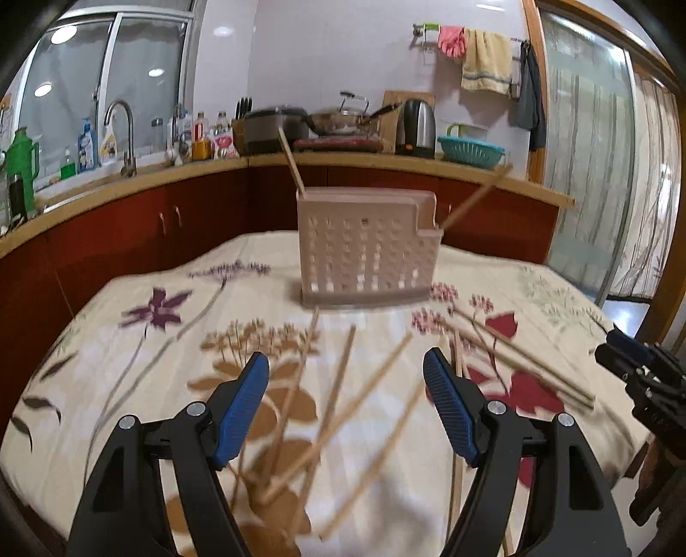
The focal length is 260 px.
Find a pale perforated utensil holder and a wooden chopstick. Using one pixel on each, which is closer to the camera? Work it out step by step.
Pale perforated utensil holder: at (370, 244), depth ≈ 30.5 cm
Wooden chopstick: at (372, 472), depth ≈ 16.1 cm
Compare the depths: 16.1 < 30.5
Closer: wooden chopstick
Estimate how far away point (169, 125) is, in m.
0.932
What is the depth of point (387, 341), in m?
0.296
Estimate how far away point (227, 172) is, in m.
0.845
